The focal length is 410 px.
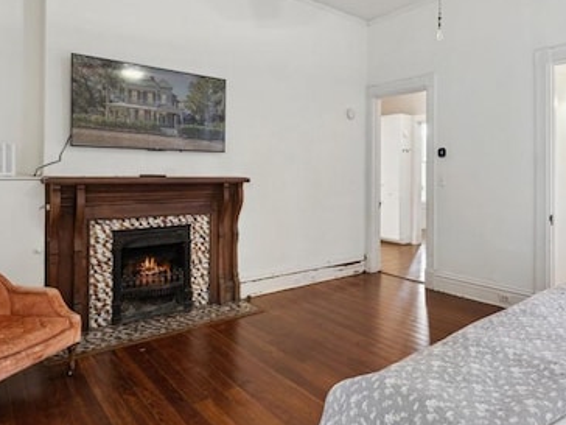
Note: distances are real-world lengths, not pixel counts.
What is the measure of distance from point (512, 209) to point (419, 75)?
1.81 meters

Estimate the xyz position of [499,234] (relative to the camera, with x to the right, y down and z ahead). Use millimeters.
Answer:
(2082, 213, 3620)

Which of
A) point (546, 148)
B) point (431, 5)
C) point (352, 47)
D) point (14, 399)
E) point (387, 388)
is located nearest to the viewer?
point (387, 388)

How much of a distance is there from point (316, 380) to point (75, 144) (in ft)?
8.09

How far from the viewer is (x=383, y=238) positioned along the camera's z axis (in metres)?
7.77

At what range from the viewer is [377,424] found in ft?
3.80

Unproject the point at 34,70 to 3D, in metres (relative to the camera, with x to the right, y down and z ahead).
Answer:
(-1.83, -1.10, 3.43)

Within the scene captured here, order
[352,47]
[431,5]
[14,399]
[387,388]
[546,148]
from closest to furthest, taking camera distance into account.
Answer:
[387,388], [14,399], [546,148], [431,5], [352,47]

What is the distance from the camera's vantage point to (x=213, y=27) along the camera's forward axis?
12.9 feet

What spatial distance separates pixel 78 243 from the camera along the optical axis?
3.40 m

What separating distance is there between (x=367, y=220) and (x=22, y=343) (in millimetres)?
3611

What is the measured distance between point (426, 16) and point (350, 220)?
99.8 inches

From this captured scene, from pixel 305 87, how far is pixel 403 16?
145 centimetres

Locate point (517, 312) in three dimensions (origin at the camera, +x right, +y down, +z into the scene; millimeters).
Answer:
(1036, 441, 1686)

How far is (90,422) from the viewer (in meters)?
2.35

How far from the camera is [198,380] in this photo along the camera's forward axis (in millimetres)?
2683

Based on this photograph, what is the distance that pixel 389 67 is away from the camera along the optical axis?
184 inches

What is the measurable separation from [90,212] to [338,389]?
2720mm

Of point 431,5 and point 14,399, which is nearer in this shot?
point 14,399

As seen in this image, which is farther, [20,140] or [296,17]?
[296,17]

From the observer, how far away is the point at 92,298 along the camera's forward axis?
351 cm

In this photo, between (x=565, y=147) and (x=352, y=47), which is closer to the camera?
(x=565, y=147)

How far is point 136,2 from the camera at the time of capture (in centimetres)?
356
